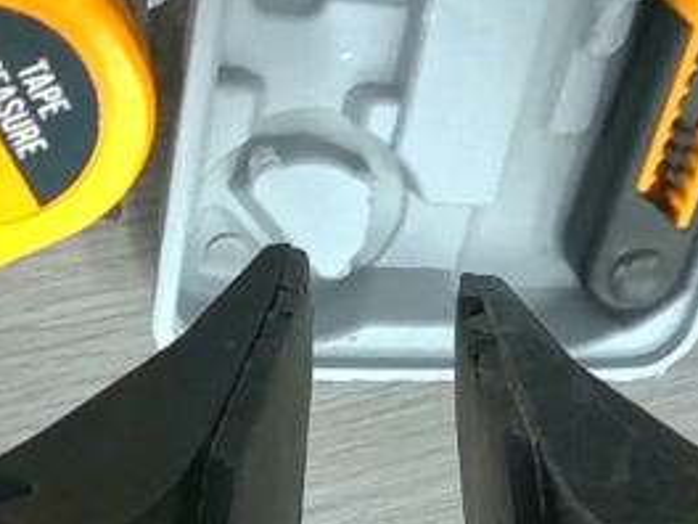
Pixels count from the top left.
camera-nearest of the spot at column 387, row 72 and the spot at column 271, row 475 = the spot at column 271, row 475
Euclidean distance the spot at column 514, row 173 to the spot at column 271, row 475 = 0.147 meters
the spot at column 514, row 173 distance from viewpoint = 0.239 meters
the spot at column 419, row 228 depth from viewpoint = 0.237 meters
